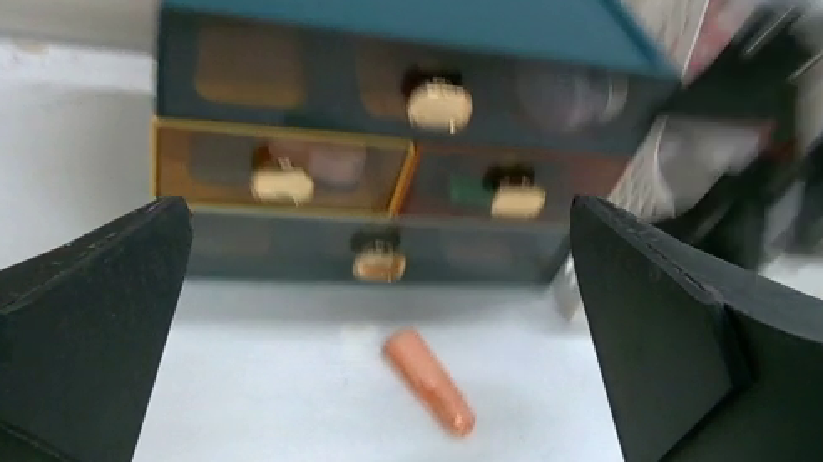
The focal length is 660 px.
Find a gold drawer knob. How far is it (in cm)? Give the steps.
Location: (439, 104)
Edges: (407, 98), (471, 109)
Apparent span = sqrt((471 - 407)**2 + (109 - 98)**2) = 65 px
Real span ~ 4.0 cm
Distance = focal length * real span / apparent span = 660 * 4.0 / 65 = 40.6 cm
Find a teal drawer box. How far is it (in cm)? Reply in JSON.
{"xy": [335, 7], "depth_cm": 37.9}
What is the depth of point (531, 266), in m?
0.545
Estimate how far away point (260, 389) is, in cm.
43.5
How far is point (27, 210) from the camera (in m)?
0.496
